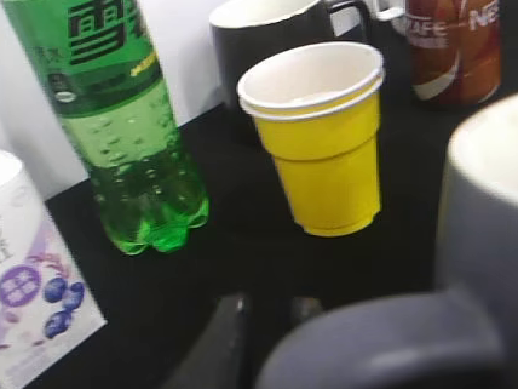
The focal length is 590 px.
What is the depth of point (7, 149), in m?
0.385
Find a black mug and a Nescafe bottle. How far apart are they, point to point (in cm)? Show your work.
Black mug: pixel (274, 32), depth ≈ 37.4 cm
Nescafe bottle: pixel (455, 19), depth ≈ 37.1 cm
Difference in the image plane ≈ 11.2 cm
Depth difference = 37.4 − 37.1 = 0.3 cm
Straight-line distance = √(difference in the image plane² + depth difference²) = √(11.2² + 0.3²) = 11.2 cm
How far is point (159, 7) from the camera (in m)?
0.436
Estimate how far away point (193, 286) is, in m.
0.292
